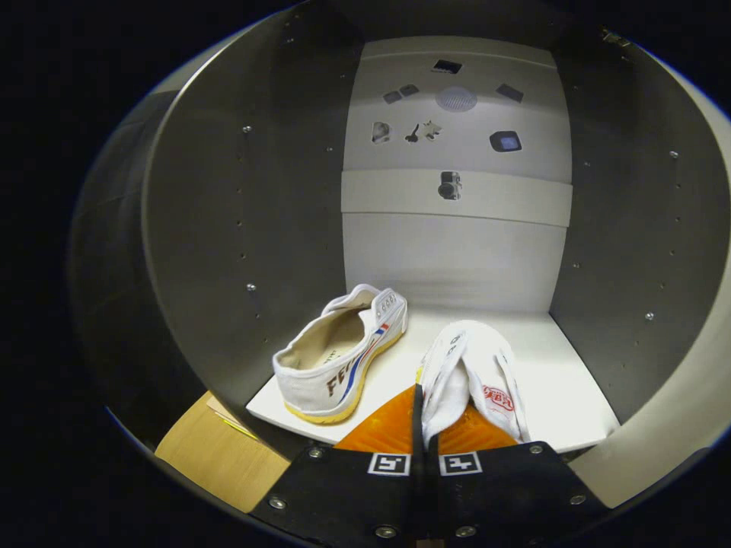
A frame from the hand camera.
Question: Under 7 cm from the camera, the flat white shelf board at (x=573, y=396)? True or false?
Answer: False

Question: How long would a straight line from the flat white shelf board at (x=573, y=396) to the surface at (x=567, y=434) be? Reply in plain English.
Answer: Estimated: 5.4 cm.

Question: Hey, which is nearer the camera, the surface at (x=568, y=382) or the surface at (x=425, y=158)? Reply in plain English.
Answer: Going with the surface at (x=568, y=382).

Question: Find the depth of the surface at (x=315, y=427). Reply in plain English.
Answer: 16.3 cm or so.

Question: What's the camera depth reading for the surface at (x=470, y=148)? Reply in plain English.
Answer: Around 27.4 cm.

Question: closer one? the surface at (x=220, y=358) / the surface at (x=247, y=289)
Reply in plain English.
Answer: The nearer one is the surface at (x=220, y=358).

